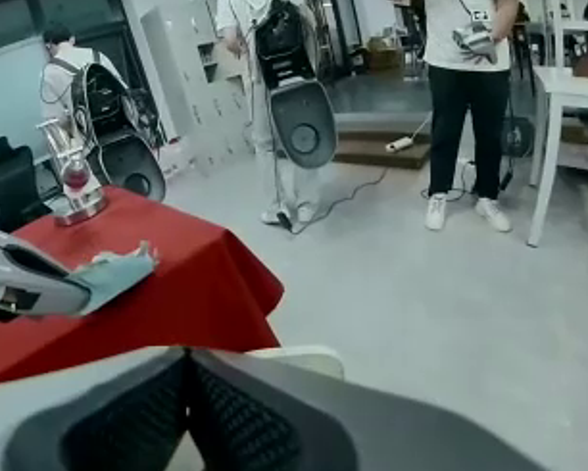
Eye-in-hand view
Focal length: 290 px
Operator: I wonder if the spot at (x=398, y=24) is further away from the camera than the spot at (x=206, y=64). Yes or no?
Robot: yes
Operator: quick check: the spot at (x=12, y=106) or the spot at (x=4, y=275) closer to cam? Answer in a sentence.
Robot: Comparing how far the spot at (x=12, y=106) and the spot at (x=4, y=275) are from the camera, the nearer is the spot at (x=4, y=275).
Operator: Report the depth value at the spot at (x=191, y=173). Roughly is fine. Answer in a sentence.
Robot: Relative to the camera, the spot at (x=191, y=173) sits at a depth of 10 ft.
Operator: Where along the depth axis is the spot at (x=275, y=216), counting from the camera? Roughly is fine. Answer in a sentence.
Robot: In this image, the depth of the spot at (x=275, y=216) is roughly 6 ft.
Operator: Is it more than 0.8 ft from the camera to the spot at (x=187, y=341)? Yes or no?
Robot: yes
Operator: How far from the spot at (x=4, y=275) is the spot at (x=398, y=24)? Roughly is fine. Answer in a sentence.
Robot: The segment joining the spot at (x=398, y=24) and the spot at (x=4, y=275) has a length of 26 ft.
